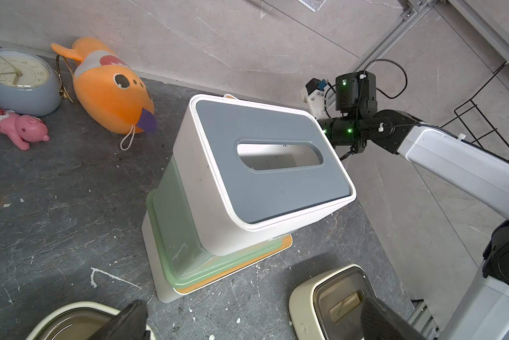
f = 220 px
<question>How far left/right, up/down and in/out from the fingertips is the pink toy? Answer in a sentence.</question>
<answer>Move the gripper 325 millimetres to the left, 22 millimetres up and 246 millimetres forward.</answer>
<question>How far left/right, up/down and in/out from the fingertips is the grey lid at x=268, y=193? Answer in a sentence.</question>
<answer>Move the gripper 11 millimetres to the right, 3 millimetres up and 100 millimetres forward.</answer>
